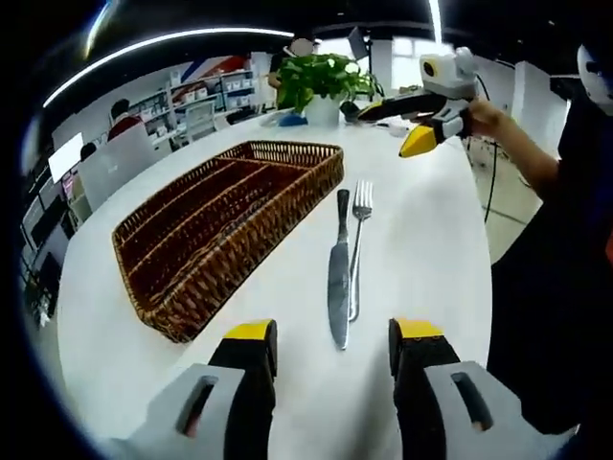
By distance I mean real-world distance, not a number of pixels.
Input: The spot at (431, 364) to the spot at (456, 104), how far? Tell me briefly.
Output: 27.7 centimetres
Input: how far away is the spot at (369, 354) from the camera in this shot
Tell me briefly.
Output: 13.2 centimetres or so.
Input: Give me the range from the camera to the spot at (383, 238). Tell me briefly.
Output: It's 22.4 centimetres away.
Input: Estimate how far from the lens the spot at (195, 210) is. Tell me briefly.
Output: Somewhere near 27.3 centimetres.
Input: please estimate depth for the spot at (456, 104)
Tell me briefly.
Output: 17.7 centimetres.
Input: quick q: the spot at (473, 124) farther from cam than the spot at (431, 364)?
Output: Yes
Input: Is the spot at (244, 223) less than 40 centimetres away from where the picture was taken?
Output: Yes
